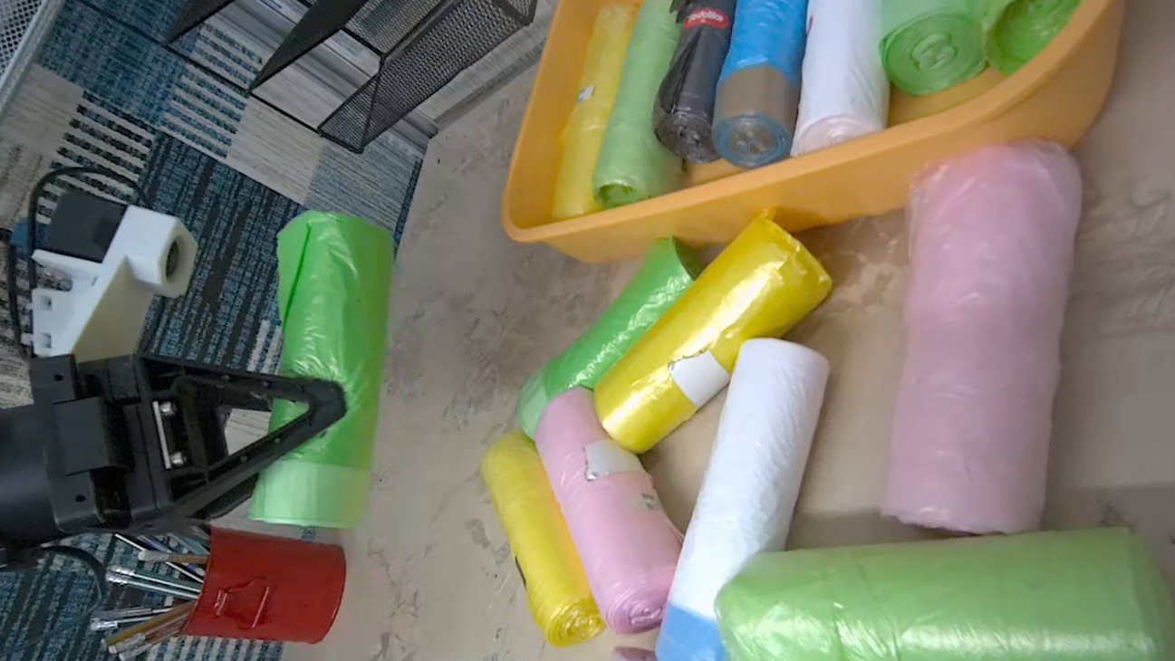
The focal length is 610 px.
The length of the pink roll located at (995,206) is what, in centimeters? 13.1 cm
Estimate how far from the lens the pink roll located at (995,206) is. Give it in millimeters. 220 mm
